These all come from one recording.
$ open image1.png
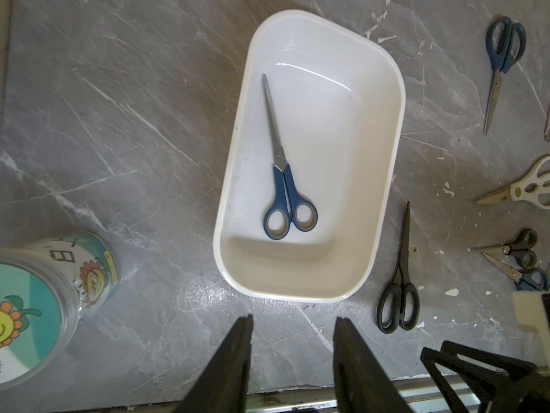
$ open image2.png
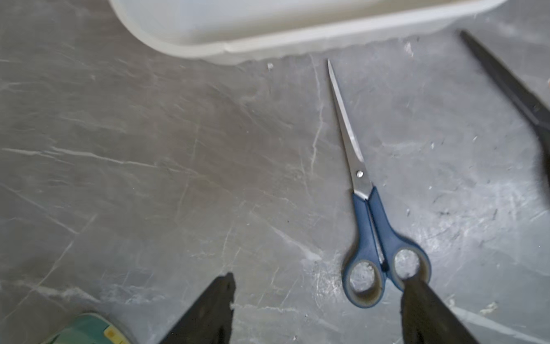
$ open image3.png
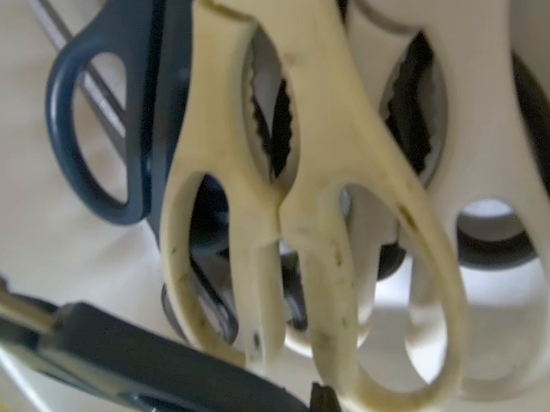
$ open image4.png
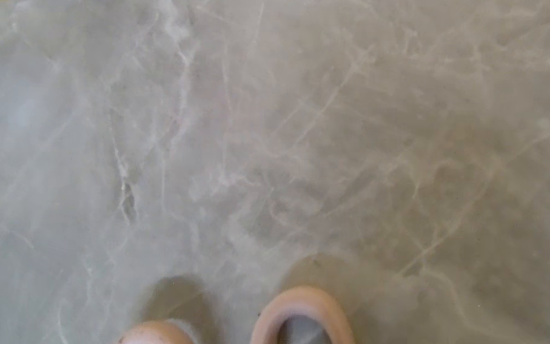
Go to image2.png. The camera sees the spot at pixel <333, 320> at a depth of 9 inches.
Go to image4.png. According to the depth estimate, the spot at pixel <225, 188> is 5 inches from the camera.
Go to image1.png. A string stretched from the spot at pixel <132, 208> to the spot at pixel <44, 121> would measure 4 inches.
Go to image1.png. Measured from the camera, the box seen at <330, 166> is 11 inches away.
